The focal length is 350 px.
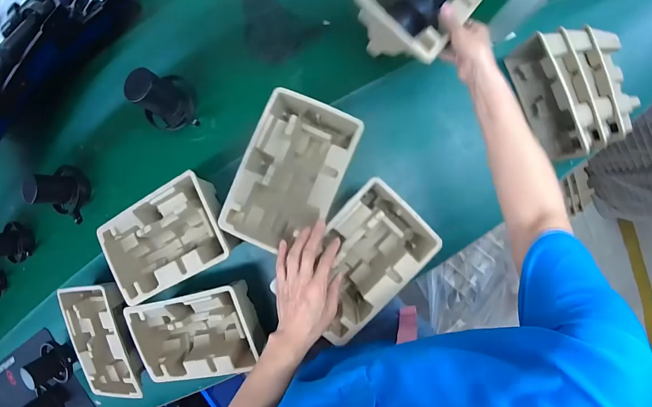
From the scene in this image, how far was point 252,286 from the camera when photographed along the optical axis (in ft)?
2.000

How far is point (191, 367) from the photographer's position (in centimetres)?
49.7

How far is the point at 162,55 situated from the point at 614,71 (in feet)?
3.047

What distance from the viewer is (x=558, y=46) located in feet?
1.459

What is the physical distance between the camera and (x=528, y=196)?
332 millimetres

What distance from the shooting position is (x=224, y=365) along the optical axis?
19.64 inches

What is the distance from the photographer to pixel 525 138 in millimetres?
344

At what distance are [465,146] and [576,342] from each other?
0.469 meters

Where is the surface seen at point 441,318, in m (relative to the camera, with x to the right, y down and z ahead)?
(0.344, 0.357, 0.982)

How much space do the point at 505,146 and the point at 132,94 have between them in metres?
0.517

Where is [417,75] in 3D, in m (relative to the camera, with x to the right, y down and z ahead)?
(0.164, -0.235, 0.588)

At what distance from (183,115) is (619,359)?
0.654 metres

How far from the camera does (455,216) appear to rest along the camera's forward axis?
608 millimetres

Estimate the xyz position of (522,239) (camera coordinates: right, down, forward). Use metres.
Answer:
(0.208, 0.041, 0.327)

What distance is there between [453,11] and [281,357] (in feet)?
1.710

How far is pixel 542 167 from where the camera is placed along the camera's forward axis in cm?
33.0

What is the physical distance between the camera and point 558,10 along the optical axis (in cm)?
59.5

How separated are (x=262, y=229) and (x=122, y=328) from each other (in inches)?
12.68
